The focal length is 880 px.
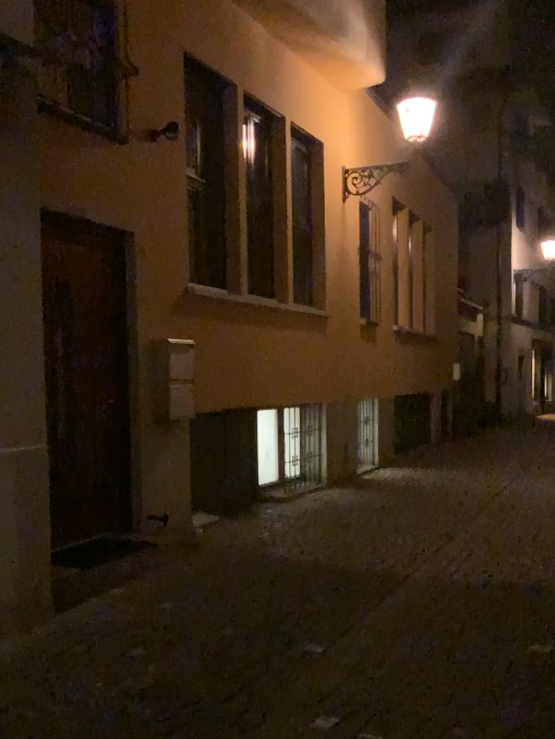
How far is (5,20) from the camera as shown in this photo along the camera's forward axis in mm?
4650

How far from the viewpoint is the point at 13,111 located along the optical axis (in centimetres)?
469

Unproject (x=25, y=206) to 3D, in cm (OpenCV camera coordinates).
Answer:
(-137, -89, 485)

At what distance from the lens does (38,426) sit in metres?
4.97

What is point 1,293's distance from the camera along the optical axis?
4667 mm

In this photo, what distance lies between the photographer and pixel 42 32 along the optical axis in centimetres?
504

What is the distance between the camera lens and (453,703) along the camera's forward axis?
3686mm

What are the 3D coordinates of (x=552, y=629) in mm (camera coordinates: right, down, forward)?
(1454, 1374, 4588)

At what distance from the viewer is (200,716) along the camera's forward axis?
3.61 m

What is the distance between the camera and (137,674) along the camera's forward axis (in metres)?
4.05

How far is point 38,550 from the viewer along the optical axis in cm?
492
